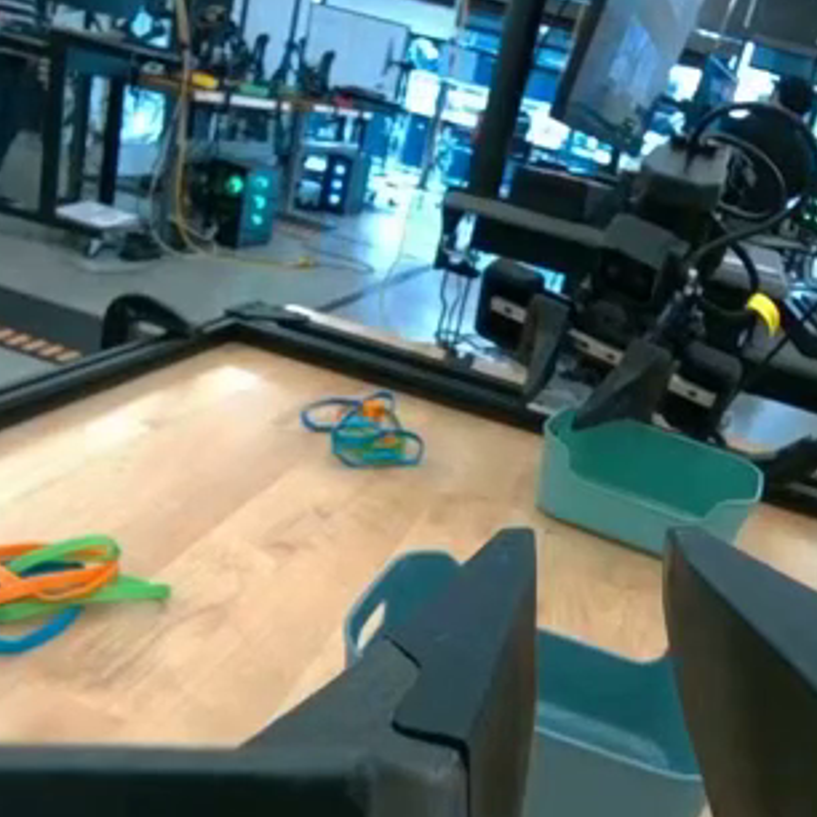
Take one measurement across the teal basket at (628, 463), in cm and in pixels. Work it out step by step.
True span ≈ 14.1 cm
Opposite edges: (545, 452), (744, 521)
Span in the image = √((744 − 545)² + (521 − 452)²) = 211 px
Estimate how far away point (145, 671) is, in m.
0.361
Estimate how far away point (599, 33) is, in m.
0.838
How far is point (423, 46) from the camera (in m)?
4.658
